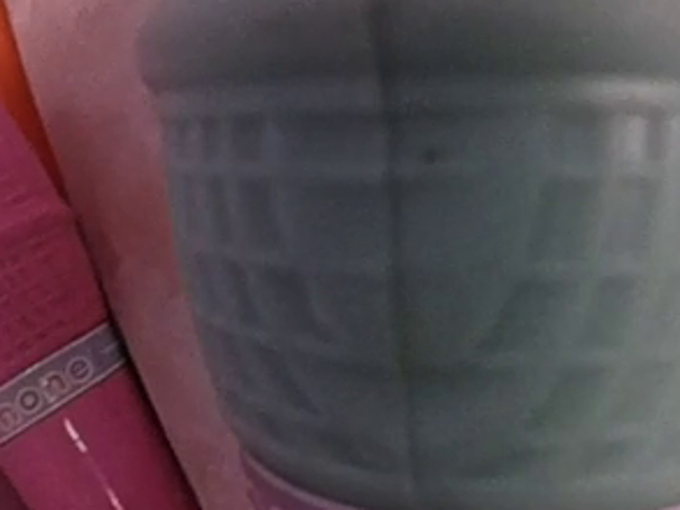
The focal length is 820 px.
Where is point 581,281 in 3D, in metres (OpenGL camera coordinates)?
(0.013, -0.001, -0.045)

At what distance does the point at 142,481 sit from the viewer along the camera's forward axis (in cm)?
15.2

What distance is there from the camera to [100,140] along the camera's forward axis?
0.552ft

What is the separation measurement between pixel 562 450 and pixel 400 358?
0.011m

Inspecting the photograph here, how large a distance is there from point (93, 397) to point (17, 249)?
3.2 centimetres

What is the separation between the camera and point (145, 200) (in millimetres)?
161

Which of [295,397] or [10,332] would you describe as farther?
[10,332]

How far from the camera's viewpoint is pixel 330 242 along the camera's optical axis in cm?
4.9

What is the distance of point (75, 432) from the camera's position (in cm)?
14.9

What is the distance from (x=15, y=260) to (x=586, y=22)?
0.130 m

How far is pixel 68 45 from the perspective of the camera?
0.573ft

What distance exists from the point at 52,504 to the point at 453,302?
130 millimetres

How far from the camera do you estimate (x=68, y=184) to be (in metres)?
0.172

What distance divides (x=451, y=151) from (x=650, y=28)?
0.013 m

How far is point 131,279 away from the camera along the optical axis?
16.2cm

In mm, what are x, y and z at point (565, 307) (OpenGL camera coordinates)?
(13, -3, -45)

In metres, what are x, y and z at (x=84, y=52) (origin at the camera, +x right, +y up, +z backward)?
(-0.057, 0.044, -0.172)

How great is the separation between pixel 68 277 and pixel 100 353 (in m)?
0.016

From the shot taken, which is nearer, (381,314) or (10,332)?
(381,314)

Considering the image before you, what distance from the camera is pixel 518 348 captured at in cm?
4.6
